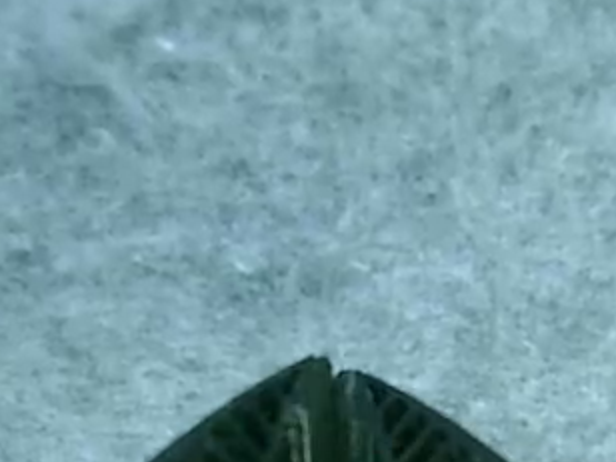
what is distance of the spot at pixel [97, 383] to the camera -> Around 14.2 cm.
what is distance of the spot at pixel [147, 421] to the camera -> Around 14.5 cm.
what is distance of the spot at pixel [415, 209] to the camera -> Around 12.3 cm.
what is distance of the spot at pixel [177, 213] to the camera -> Around 12.7 cm.
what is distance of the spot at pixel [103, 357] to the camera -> Around 14.0 cm.
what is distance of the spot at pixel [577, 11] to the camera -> Around 10.9 cm.
